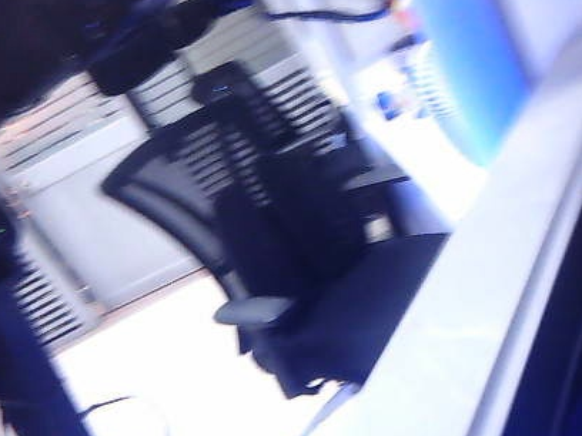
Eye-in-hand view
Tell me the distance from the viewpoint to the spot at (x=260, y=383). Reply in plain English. I'd say 2.07m.
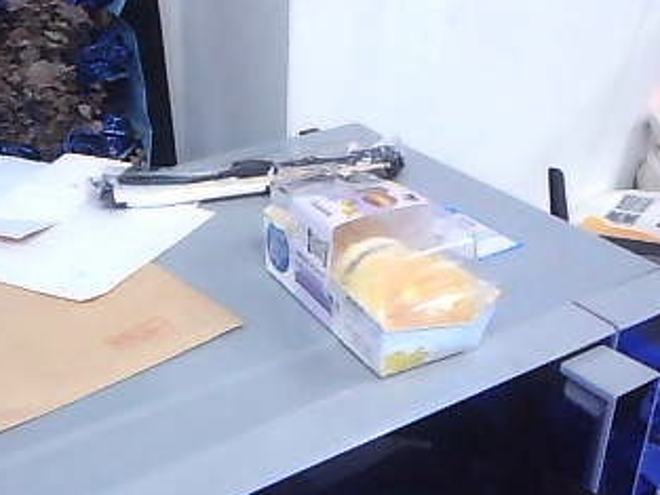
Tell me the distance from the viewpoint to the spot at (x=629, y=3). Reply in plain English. I'd say 1.13m.
